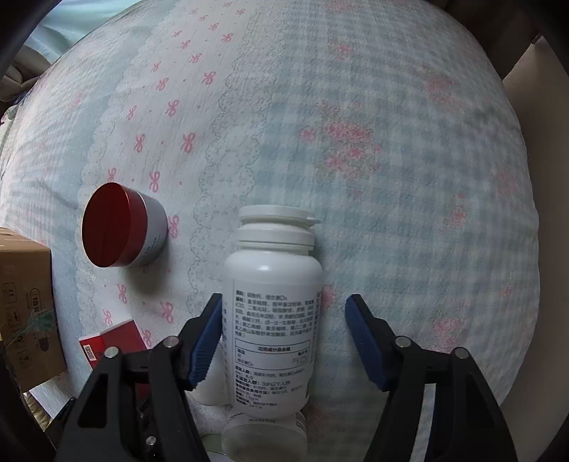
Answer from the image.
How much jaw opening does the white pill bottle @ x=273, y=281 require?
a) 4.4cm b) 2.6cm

a

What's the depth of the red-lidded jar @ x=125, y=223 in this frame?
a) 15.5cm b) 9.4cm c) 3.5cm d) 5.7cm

b

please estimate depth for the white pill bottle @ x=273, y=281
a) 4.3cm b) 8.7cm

b

